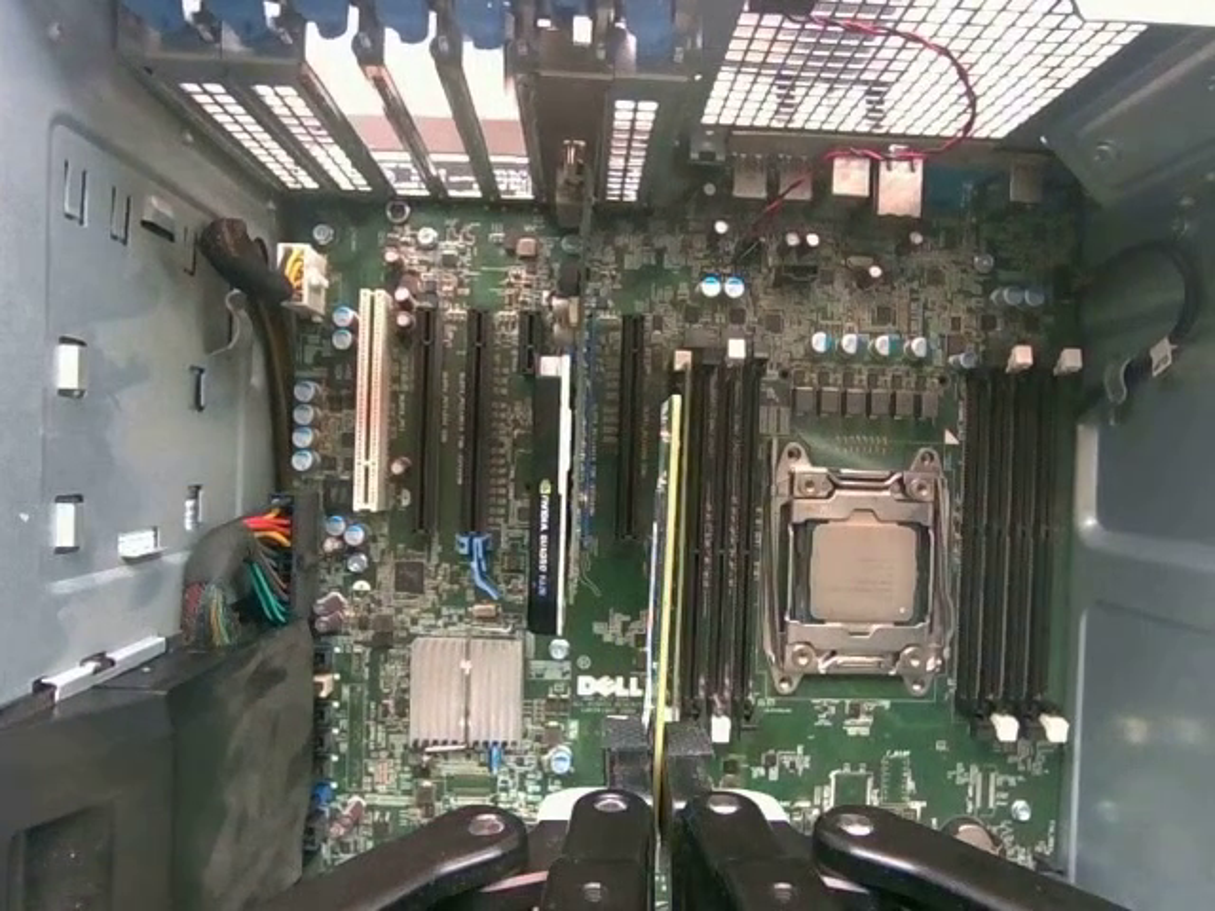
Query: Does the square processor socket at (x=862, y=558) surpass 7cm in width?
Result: no
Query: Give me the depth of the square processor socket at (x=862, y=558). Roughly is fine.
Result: Depth: 30cm.
